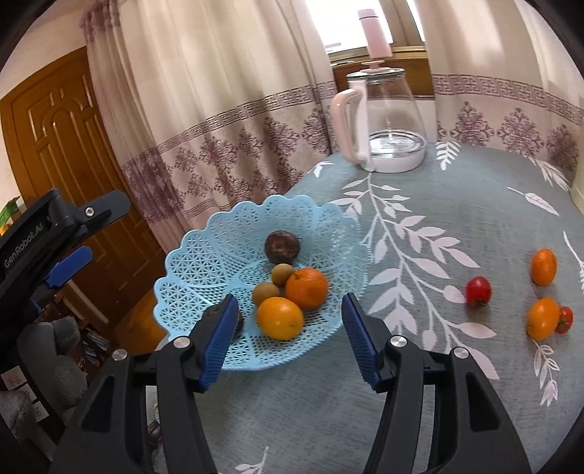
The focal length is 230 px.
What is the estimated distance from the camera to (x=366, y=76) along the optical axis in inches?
11.02

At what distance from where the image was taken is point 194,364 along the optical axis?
6.6 centimetres

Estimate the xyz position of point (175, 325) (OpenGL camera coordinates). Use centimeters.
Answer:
(-10.7, -7.9, -17.8)

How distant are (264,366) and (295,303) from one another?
6.8cm

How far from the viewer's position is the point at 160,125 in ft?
2.90

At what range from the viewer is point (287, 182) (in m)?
0.78

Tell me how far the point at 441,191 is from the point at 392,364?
314 millimetres

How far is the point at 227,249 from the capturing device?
0.28 m

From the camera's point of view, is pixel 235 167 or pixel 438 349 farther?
pixel 235 167

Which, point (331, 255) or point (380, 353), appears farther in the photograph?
point (331, 255)

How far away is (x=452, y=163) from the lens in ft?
1.08

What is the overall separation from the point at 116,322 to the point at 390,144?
203.9 centimetres

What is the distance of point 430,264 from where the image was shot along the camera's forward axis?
20.5 centimetres

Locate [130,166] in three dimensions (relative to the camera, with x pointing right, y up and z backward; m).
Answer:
(-0.988, 0.455, -1.080)

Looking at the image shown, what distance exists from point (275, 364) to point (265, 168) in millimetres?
686

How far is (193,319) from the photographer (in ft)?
0.67

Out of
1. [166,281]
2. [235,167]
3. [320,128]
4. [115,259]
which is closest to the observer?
[166,281]

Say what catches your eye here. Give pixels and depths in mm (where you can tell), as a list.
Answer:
- light blue lattice basket (204, 263): 264 mm
- glass kettle (383, 120)
